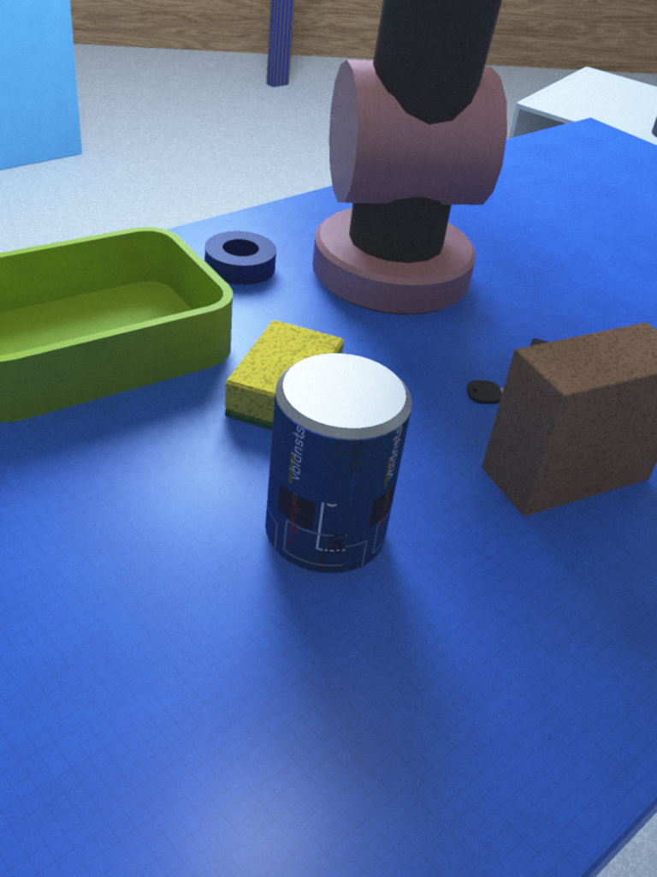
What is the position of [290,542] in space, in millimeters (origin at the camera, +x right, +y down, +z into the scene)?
(-22, 60, 506)

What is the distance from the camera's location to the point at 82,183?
8.755ft

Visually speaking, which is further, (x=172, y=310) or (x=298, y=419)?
(x=172, y=310)

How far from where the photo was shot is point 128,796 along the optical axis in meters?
0.402

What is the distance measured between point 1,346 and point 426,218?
0.349m

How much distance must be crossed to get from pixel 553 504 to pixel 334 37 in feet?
12.129

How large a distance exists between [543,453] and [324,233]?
0.331 meters

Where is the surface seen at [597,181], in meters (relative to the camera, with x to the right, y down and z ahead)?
(0.310, -0.295, 1.016)

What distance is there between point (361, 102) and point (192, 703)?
1.467ft

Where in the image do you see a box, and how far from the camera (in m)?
(576, 419), 0.528 m

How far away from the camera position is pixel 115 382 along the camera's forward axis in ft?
2.037

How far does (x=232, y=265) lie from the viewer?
0.748m

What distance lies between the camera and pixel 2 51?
2.493 metres

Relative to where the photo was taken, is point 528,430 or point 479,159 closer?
point 528,430

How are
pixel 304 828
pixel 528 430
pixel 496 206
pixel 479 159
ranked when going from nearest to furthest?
pixel 304 828, pixel 528 430, pixel 479 159, pixel 496 206

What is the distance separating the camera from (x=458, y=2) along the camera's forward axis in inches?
23.61

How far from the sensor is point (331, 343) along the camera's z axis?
64.8cm

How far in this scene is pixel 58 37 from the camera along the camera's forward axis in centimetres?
257.5
